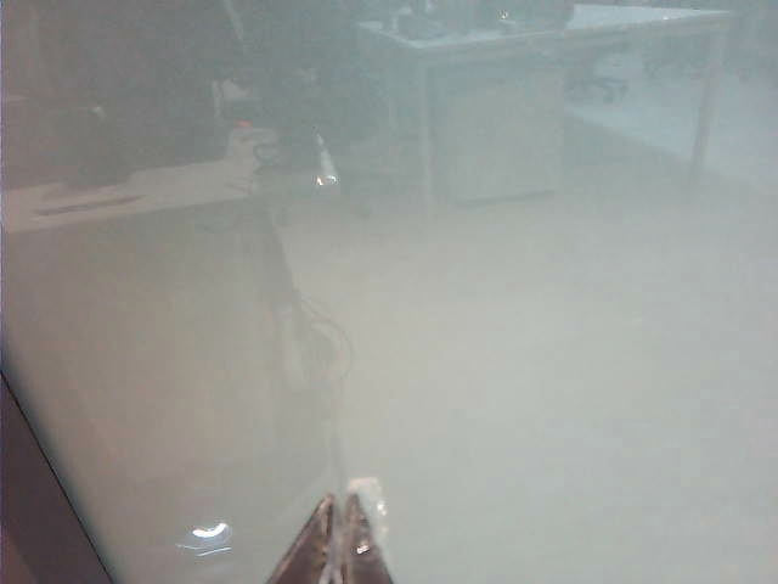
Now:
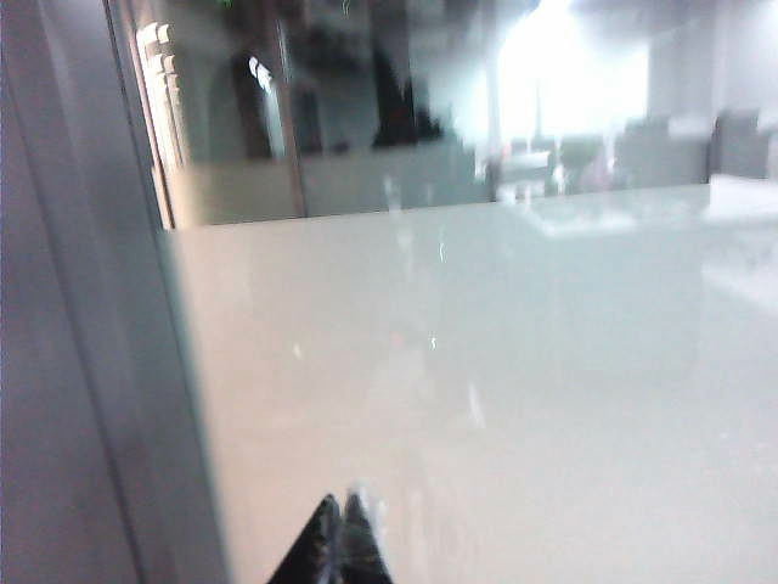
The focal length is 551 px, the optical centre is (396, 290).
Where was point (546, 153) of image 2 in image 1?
out of view
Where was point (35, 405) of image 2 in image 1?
out of view
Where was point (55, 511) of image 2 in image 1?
out of view
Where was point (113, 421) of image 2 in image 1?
out of view
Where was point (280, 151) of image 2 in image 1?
out of view
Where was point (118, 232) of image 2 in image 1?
out of view
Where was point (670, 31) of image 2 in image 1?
out of view
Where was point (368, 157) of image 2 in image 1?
out of view
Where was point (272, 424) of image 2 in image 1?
out of view
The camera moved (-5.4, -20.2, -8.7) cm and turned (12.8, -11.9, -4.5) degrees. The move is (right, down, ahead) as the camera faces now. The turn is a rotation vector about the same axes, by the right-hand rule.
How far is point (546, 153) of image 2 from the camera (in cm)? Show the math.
In image 1: out of view, so can't triangulate
Depth by eye ≈ 36.4 cm
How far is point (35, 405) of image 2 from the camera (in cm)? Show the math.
In image 1: out of view, so can't triangulate
Depth by eye ≈ 36.1 cm
